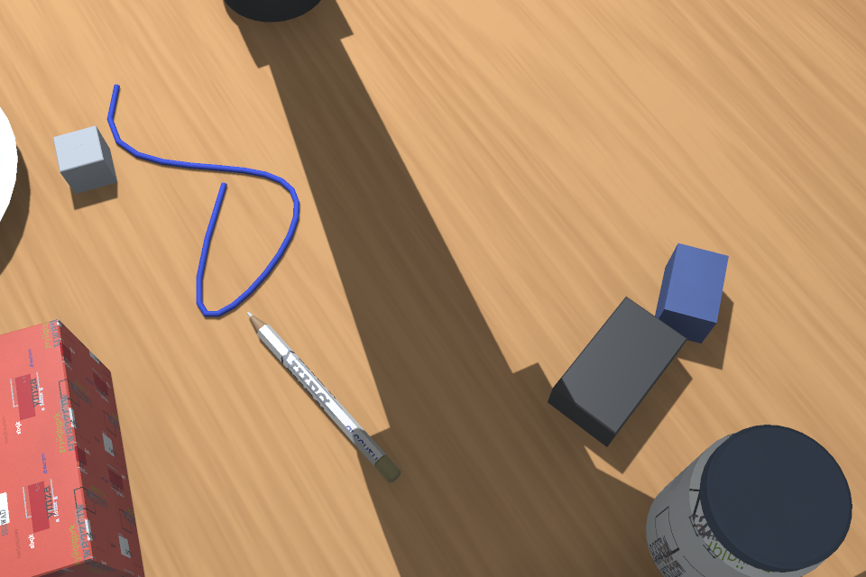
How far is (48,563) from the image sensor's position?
38.5 centimetres

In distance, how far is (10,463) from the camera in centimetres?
40.4

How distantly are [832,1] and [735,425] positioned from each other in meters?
0.324

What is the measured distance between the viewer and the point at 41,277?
1.740ft

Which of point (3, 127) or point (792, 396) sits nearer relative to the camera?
point (792, 396)

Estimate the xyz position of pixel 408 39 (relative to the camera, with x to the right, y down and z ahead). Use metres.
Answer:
(-0.017, -0.171, 0.605)

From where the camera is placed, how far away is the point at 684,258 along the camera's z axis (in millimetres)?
499

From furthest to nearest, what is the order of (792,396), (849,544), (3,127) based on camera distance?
(3,127), (792,396), (849,544)

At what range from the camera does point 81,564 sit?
38.8cm

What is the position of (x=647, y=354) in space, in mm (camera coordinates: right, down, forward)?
(116, 36, 479)

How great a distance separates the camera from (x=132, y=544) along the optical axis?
451 mm

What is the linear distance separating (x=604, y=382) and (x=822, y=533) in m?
0.142

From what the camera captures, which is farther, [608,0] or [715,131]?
[608,0]

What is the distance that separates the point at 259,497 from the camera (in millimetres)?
475

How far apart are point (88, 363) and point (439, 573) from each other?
214 millimetres

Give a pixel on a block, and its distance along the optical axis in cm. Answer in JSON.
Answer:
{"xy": [692, 291], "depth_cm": 49.0}

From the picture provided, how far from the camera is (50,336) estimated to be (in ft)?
1.410

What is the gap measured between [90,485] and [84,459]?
0.013 meters
